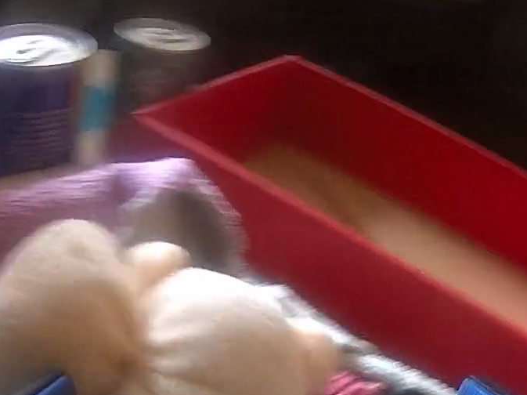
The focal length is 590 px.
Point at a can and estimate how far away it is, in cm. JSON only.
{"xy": [164, 53], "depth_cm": 33.7}
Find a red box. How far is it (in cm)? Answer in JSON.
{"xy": [220, 124], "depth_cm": 39.0}
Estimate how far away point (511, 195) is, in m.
0.400
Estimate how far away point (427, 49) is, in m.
1.057
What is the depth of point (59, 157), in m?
0.274
